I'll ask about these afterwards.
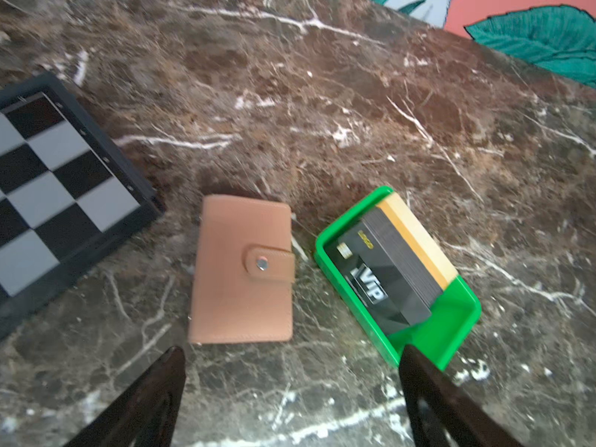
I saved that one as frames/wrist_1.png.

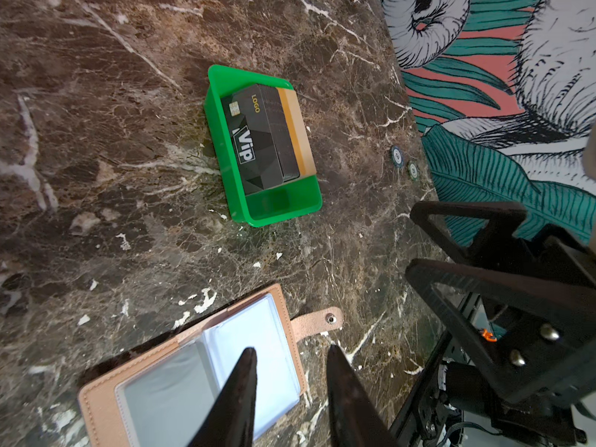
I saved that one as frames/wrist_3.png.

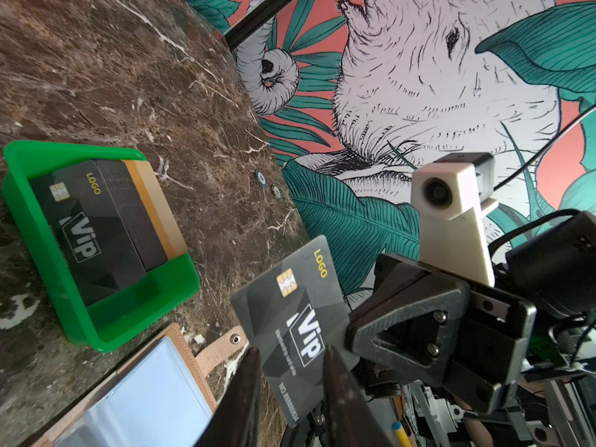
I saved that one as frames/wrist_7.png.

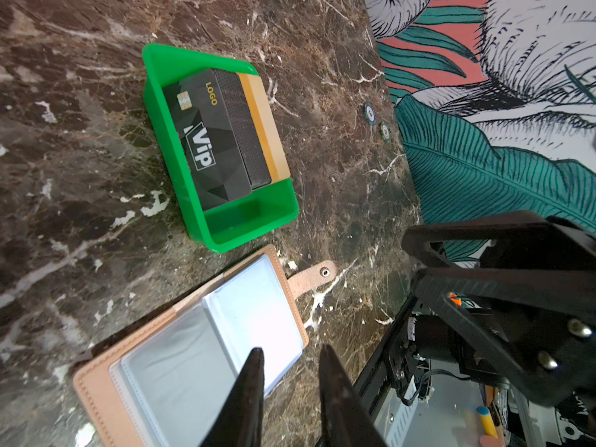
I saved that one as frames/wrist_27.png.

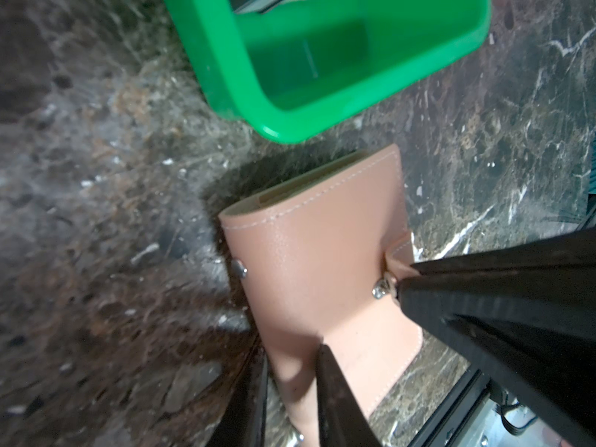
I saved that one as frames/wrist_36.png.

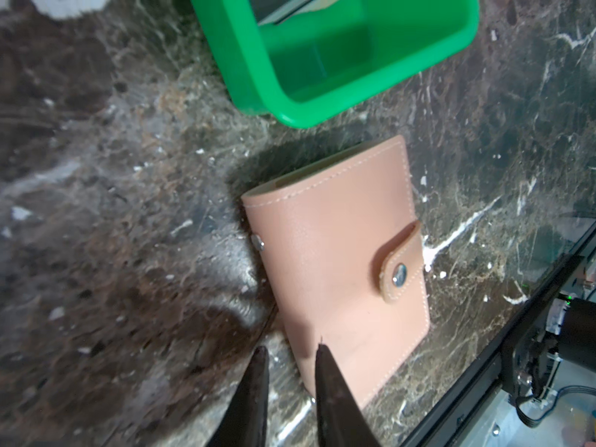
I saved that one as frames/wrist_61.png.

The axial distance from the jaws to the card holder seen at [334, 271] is 2 centimetres.
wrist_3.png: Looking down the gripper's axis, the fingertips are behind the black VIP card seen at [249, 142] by 17 centimetres.
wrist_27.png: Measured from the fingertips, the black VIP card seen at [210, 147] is 14 centimetres away.
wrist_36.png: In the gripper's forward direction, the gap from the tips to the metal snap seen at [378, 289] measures 2 centimetres.
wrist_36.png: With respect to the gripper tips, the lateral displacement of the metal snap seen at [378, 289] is 4 centimetres to the right.
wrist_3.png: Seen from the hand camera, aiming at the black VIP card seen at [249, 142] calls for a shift up.
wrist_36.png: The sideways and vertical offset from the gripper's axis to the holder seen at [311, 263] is 1 centimetre to the right and 4 centimetres up.
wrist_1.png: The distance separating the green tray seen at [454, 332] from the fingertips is 18 centimetres.
